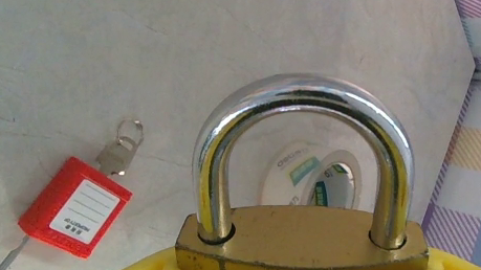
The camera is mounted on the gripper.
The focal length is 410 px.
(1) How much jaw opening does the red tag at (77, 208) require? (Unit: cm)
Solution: Best guess: 4.2 cm.
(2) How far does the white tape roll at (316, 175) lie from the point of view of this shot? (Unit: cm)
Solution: Around 35.4 cm.
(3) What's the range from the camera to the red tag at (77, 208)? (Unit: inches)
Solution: 8.9 in or so.
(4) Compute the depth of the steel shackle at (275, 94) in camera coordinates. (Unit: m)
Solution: 0.073 m.
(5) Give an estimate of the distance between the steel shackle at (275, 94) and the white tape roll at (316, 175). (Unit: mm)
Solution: It comes to 286 mm.
